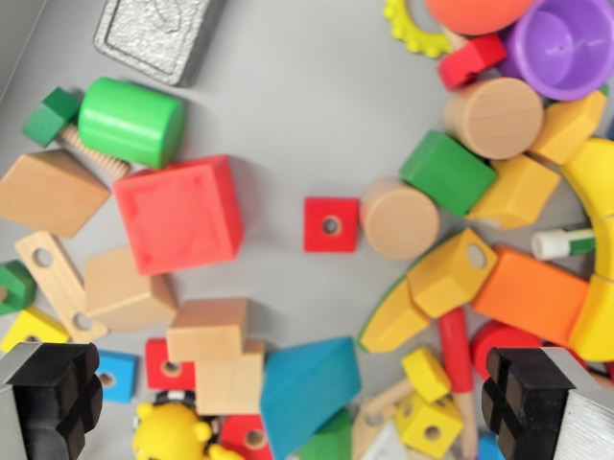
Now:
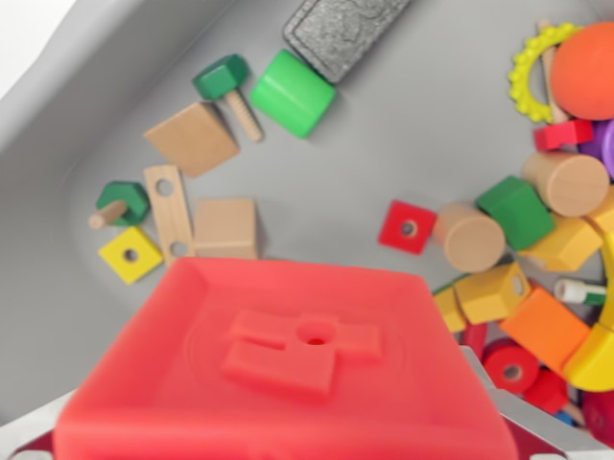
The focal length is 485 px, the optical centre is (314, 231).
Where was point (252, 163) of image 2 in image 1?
hidden
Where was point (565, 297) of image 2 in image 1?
[544, 254]
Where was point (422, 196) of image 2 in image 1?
[337, 184]
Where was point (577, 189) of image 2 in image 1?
[502, 122]
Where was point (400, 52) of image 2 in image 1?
[250, 26]
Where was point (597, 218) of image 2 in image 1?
[542, 149]
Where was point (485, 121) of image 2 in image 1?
[379, 75]
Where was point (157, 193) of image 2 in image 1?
[38, 265]
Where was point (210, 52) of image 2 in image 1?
[38, 93]
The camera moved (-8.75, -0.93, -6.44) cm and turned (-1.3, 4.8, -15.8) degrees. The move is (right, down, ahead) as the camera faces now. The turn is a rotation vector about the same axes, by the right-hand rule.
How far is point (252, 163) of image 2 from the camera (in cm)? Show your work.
Match in image 1: hidden, so can't triangulate
Depth ≈ 37.0 cm
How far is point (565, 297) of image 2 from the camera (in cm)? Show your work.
Match in image 1: (544, 254)
Lens distortion: small
With the camera's turn undone = (544, 254) rotated by (1.3, -4.8, 15.8) degrees = (483, 297)
Disparity in x = 483 - 565 = -82 px
Pixels from centre = 483 - 314 = 169 px
Depth = (focal length · move right - pixels from centre · move ahead) / disparity = (485 · (-8.75) - 169 · (-6.44)) / (-82) = (-4243.75 - (-1088.36)) / (-82) = -3155.39 / (-82) = 38.5 cm
